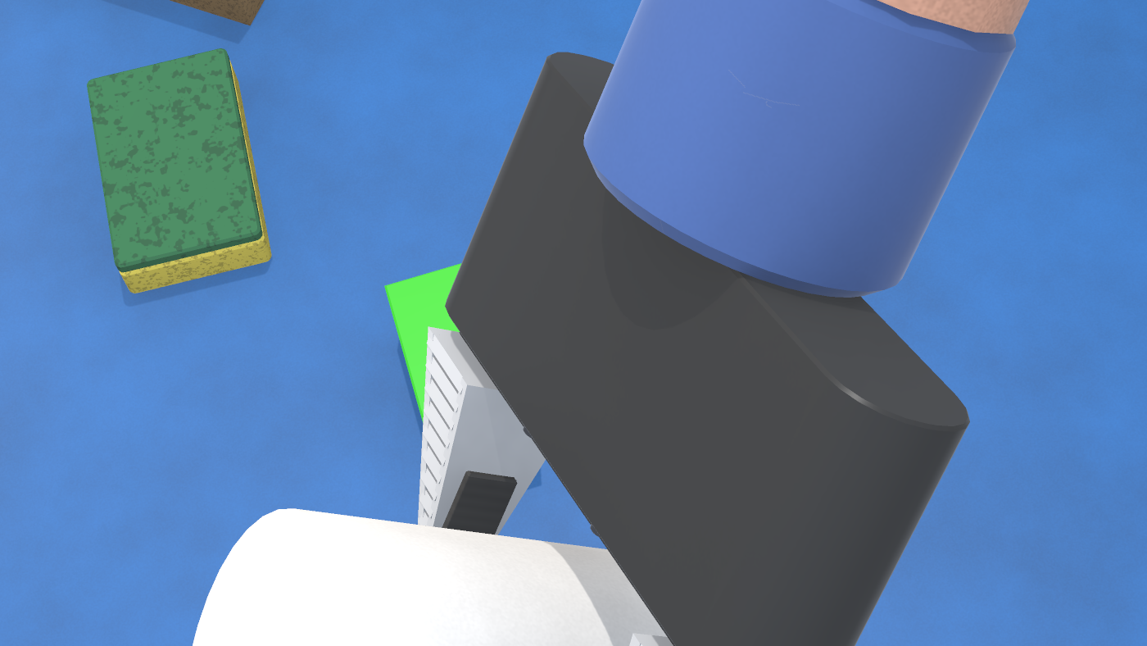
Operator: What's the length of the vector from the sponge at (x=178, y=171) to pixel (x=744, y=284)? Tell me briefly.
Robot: ~573 mm
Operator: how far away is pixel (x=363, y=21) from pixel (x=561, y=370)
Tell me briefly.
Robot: Approximately 569 mm.
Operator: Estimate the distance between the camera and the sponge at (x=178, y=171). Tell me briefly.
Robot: Approximately 957 mm.
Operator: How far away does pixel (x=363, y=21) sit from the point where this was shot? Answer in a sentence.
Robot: I'd say 1010 mm.
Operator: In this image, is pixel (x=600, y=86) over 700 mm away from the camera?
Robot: Nope.
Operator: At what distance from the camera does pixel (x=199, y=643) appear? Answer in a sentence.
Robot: Pixel (x=199, y=643) sits about 495 mm away.
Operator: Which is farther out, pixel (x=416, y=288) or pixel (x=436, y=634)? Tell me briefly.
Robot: Pixel (x=416, y=288).
